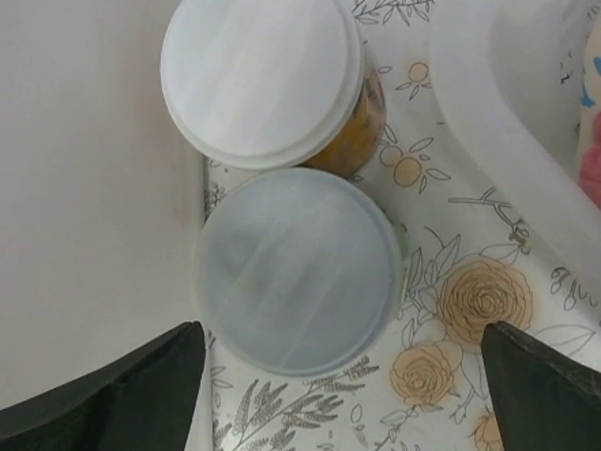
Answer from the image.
Operator: Quick one: depth of point [97, 21]?
(A) 11 centimetres
(B) 19 centimetres
Robot: (B) 19 centimetres
Operator: Say how far point [330, 135] is from point [300, 229]. Report lengths in cm. Roughly is fine.
Robot: 3 centimetres
Operator: How much more distant than point [300, 229] is point [455, 288]?
(A) 9 centimetres
(B) 16 centimetres
(C) 5 centimetres
(D) 3 centimetres
Robot: (C) 5 centimetres
Operator: closer to camera: point [330, 135] or point [570, 102]?
(A) point [570, 102]
(B) point [330, 135]
Robot: (B) point [330, 135]
Operator: Using depth, how far is point [455, 288] from point [142, 213]?
(A) 28 centimetres
(B) 6 centimetres
(C) 13 centimetres
(D) 60 centimetres
Robot: (C) 13 centimetres
Operator: I want to know how far point [372, 444] is from the camera.
(A) 11 centimetres
(B) 23 centimetres
Robot: (B) 23 centimetres
